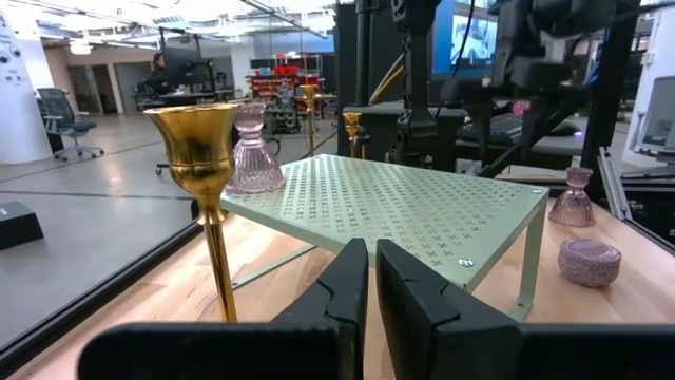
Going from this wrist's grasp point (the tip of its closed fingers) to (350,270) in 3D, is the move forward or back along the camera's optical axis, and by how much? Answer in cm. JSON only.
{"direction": "back", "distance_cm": 2.6}

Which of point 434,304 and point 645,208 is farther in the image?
point 645,208

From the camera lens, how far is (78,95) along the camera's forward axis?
4.67 m

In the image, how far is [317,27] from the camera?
14.541 feet

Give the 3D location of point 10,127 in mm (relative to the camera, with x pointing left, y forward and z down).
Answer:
(3638, 3726, -725)

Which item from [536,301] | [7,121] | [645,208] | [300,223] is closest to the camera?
[300,223]

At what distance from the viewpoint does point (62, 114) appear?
373.1 cm

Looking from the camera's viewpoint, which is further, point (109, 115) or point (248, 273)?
point (109, 115)

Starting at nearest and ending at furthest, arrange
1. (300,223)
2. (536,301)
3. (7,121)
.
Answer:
(300,223)
(536,301)
(7,121)

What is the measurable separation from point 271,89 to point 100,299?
13.247ft

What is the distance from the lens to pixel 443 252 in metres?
0.23

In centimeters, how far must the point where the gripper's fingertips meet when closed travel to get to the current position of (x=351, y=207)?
20.3

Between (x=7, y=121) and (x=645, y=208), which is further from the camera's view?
(x=7, y=121)

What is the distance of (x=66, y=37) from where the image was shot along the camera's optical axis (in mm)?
4382

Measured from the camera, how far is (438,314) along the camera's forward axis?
6.2cm

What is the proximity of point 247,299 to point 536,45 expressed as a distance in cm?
49.4

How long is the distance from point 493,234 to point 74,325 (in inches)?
18.13

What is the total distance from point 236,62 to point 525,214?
15.740 feet

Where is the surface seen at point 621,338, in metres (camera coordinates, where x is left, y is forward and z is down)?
(-0.030, 0.036, 0.015)

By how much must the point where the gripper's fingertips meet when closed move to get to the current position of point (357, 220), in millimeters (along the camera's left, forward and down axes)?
(-4, 177, 3)

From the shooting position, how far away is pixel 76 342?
366mm

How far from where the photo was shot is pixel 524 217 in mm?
273

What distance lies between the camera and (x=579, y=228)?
55.4 cm

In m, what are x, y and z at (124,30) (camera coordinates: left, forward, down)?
(2.887, 4.526, -2.183)

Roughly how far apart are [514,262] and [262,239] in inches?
15.14

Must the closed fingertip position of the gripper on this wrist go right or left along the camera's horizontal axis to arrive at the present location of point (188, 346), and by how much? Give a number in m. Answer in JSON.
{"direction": "left", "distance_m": 0.026}

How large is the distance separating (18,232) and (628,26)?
345.9 cm
